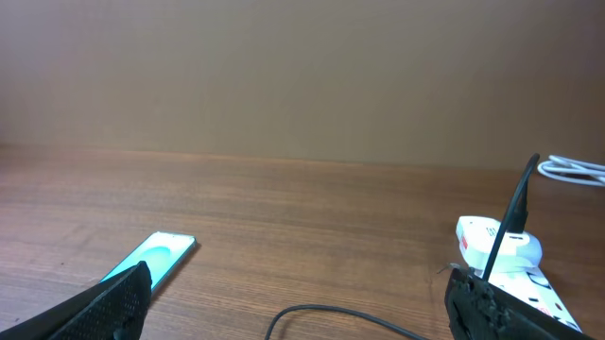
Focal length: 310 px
Q1. does the gripper need to shift left to line up with the phone at pixel x=163, y=250
A) Yes B) No
A1. A) Yes

Q2. camera to the phone at pixel x=163, y=250 distance pls
A) 118.5 centimetres B) 208.1 centimetres C) 38.4 centimetres D) 67.5 centimetres
A2. C) 38.4 centimetres

